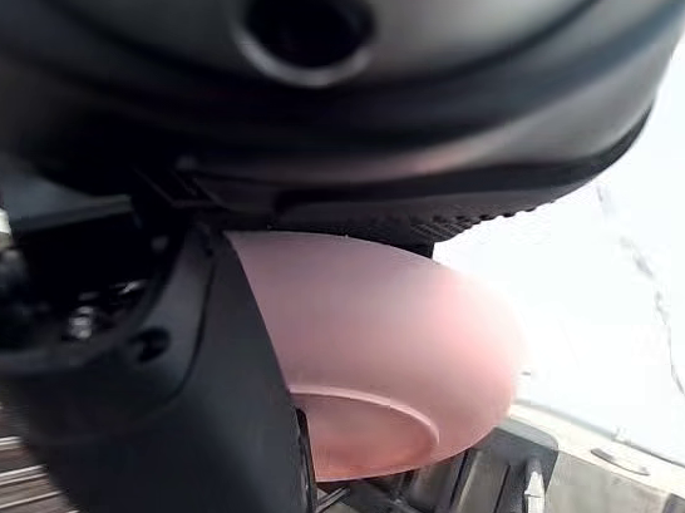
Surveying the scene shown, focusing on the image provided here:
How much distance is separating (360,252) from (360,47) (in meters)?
0.047

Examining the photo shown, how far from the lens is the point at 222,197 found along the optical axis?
0.058 m

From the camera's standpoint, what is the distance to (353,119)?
0.050 meters

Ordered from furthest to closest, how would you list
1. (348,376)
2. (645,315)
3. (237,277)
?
(645,315), (348,376), (237,277)

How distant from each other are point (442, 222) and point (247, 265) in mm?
41

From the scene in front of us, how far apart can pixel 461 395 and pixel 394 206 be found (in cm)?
5.7

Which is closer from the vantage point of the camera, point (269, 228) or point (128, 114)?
point (128, 114)

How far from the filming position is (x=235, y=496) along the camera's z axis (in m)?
0.060

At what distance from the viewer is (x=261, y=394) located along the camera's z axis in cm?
6.6

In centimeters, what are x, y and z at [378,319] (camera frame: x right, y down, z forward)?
(0.8, 1.4, 8.5)

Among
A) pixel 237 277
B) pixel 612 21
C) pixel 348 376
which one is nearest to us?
pixel 612 21

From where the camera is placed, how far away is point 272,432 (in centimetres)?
6.7

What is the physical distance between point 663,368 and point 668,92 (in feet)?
0.768

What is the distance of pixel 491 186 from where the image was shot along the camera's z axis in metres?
0.062

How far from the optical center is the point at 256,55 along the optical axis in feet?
0.147

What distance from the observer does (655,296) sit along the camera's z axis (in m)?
0.314

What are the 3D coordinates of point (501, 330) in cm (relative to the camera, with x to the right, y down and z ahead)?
(4.0, 1.9, 9.5)

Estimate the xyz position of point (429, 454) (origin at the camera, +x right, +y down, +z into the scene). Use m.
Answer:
(0.028, 0.065, 0.121)

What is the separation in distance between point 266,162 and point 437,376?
0.066 m

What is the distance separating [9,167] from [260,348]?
0.043m

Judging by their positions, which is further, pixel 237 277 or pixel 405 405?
pixel 405 405

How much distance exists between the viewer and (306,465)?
0.273 feet

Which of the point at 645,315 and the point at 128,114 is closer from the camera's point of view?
the point at 128,114
